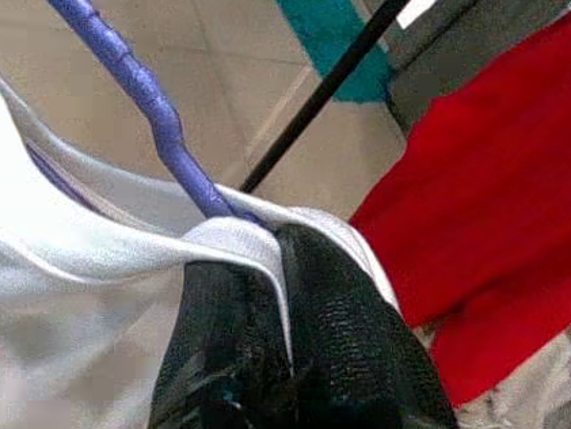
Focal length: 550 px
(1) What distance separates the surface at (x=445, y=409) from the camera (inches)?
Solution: Maybe 2.5 in.
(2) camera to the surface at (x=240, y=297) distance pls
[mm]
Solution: Around 70 mm.
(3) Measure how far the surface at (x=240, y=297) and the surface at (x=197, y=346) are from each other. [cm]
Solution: Just about 0.9 cm.
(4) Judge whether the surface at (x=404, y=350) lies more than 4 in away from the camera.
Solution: No
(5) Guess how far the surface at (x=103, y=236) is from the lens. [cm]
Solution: The depth is 8.2 cm.
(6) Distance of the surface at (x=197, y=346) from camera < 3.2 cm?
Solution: No
